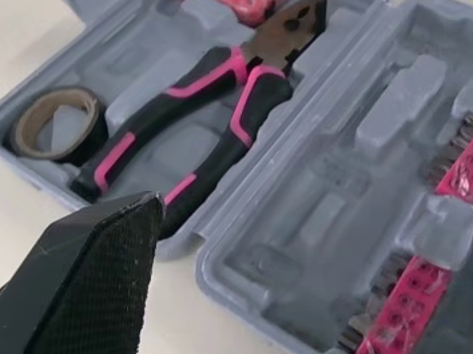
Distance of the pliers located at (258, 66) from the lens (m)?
0.252
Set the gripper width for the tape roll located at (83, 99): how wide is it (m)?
0.043
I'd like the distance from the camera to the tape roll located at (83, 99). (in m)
0.249
